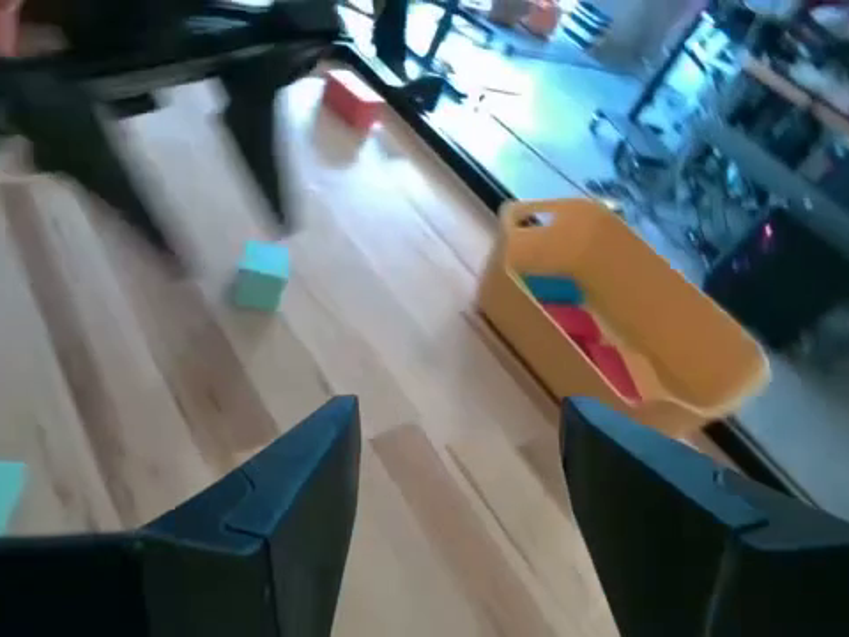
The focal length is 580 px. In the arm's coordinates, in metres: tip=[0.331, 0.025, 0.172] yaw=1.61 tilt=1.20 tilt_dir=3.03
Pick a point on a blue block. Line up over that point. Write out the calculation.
Blue block: at (266, 262)
Spot straight below the gripper: below the image
Gap right in the image ~ -0.049 m
Gap up in the image ~ 0.213 m
Image right, in the arm's axes = (cos(yaw), sin(yaw)) = (cos(1.61), sin(1.61)) = (-0.039, 0.999)
Image up, in the arm's axes = (-sin(yaw), cos(yaw)) = (-0.999, -0.039)
Move = gap right * image right + gap up * image up = -0.049 * (-0.039, 0.999) + 0.213 * (-0.999, -0.039) = (-0.211, -0.057) m
New position = tip + move = (0.331, 0.025) + (-0.211, -0.057) = (0.120, -0.032) m
Length of the move = sqrt((-0.211)**2 + (-0.057)**2) = 0.219 m
Already lined up (within 0.02 m)? 0.219 >= 0.02, so no
